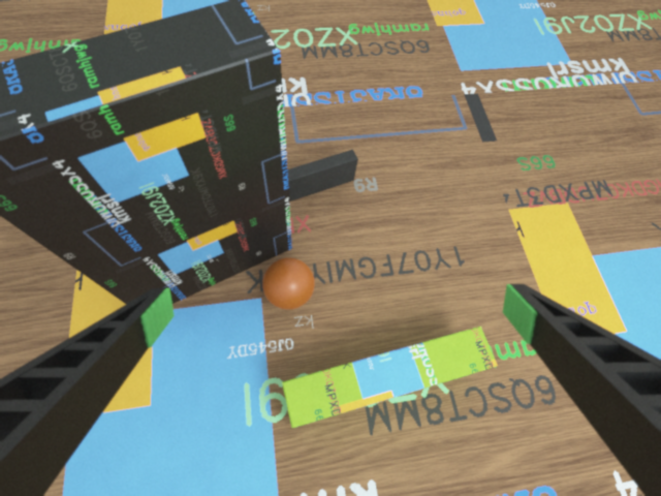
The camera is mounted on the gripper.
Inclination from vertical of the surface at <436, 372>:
90 degrees
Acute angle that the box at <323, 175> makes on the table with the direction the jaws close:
23 degrees
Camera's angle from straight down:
25 degrees
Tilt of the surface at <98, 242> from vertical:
0 degrees
